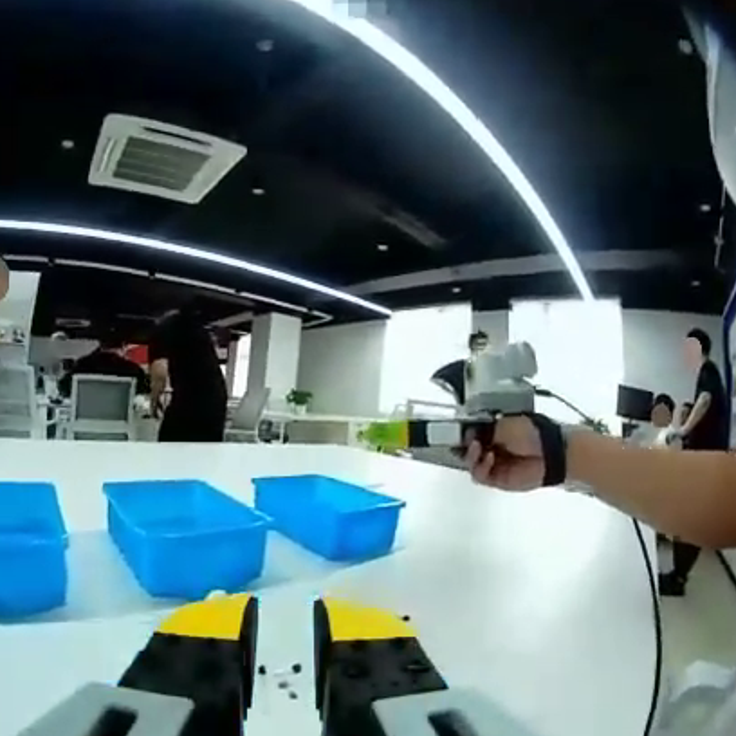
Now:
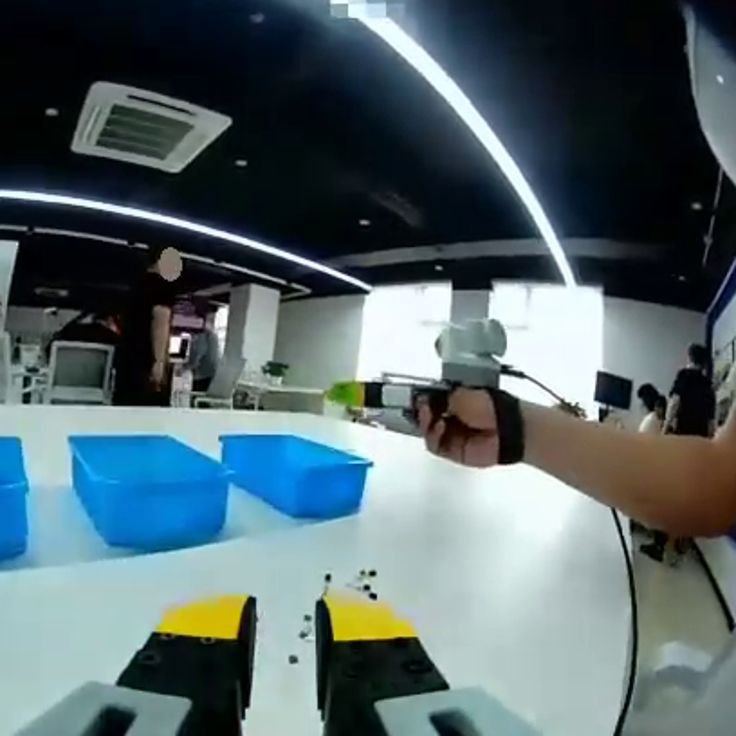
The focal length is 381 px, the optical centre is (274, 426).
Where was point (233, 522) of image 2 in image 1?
[271, 568]
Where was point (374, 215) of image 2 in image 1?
[391, 239]
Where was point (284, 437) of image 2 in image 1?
[314, 477]
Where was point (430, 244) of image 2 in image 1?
[447, 266]
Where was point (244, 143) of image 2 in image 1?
[259, 171]
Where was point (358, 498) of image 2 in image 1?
[391, 540]
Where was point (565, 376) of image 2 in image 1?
[586, 390]
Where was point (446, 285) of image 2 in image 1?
[465, 307]
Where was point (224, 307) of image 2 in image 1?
[246, 336]
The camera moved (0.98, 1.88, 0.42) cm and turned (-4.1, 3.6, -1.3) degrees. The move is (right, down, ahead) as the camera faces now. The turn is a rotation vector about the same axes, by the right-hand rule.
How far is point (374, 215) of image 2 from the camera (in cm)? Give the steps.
Same point in image 1: (391, 239)
Lens distortion: too large to triangulate
Depth by eye ≈ 330.5 cm
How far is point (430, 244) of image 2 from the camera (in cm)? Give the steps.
Same point in image 1: (447, 266)
Lens distortion: too large to triangulate
Depth by eye ≈ 378.7 cm
